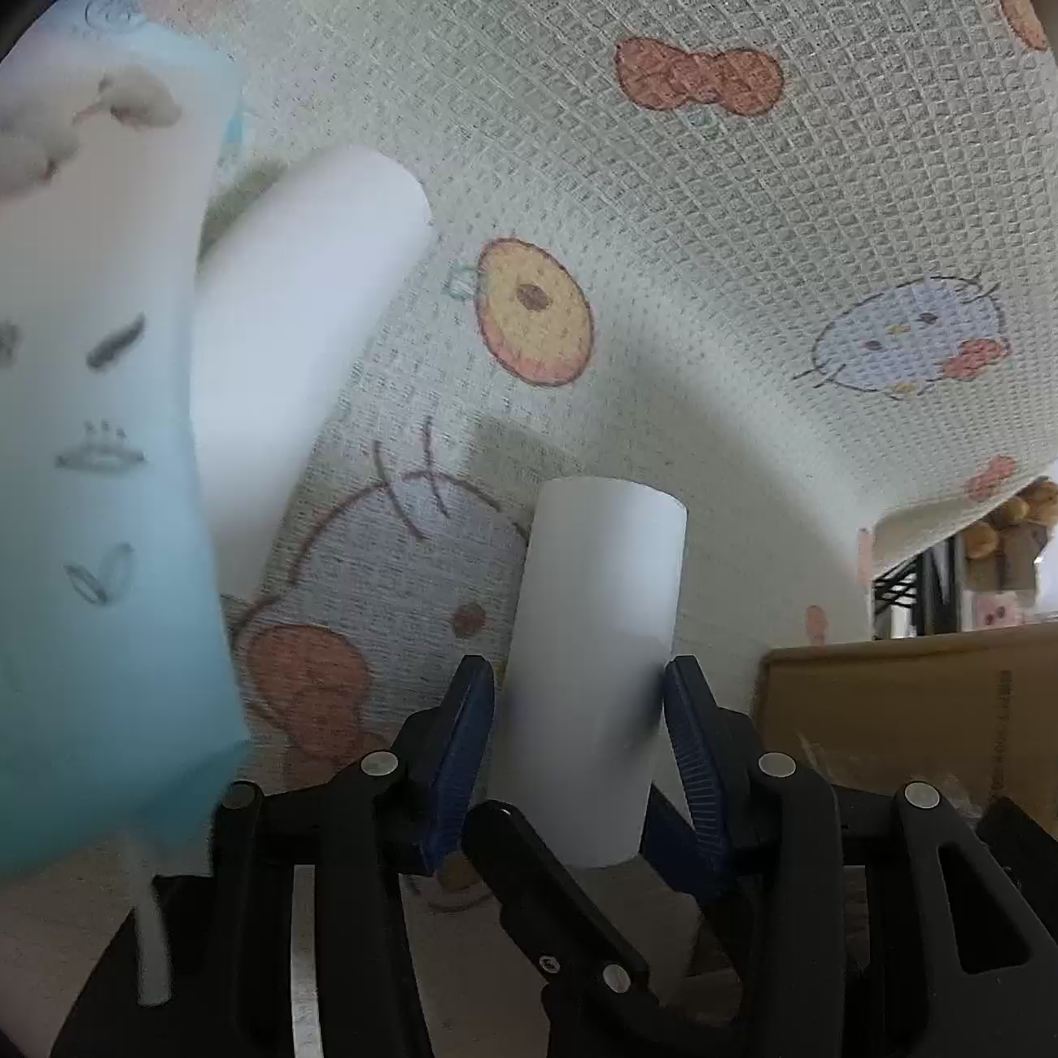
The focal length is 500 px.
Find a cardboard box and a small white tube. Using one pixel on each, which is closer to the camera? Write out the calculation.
Cardboard box: pixel (880, 729), depth ≈ 15.9 cm
Small white tube: pixel (578, 725), depth ≈ 10.1 cm
Compare the depths: 10.1 < 15.9
Closer to the camera: small white tube
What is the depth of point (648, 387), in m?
0.18
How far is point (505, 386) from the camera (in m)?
0.14
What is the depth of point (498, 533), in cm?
13.1
